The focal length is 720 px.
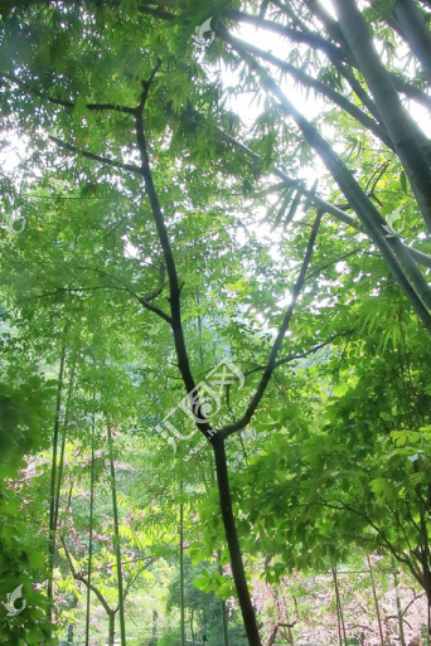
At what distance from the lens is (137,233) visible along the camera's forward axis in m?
4.51

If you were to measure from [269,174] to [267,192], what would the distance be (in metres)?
0.37

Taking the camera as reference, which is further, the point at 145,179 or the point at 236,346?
the point at 236,346

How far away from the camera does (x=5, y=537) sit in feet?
9.20

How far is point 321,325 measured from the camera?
4.70m

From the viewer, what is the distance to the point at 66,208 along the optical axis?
4.58m

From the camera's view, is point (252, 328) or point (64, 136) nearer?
point (64, 136)

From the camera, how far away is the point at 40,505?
488 centimetres

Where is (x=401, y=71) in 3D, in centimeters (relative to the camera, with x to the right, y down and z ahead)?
(76, -101, 310)

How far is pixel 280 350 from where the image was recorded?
4808mm

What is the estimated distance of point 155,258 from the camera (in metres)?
4.58

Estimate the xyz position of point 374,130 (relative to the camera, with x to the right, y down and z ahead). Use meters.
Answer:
(0.51, -0.61, 2.41)

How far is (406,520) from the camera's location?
184 inches

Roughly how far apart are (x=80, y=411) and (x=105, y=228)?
1.49 m

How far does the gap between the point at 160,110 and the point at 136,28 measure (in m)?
0.84

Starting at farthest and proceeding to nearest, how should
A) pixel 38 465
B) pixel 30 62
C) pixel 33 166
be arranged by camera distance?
1. pixel 38 465
2. pixel 33 166
3. pixel 30 62

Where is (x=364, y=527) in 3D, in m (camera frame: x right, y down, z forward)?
(0.99, 1.36, 4.69)

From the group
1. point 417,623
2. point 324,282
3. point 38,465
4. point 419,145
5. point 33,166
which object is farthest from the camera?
point 417,623

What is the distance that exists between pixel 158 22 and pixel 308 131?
113cm

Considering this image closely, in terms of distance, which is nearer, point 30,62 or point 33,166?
point 30,62

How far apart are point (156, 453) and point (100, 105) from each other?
303cm

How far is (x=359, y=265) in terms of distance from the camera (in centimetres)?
403

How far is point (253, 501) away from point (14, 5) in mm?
2816
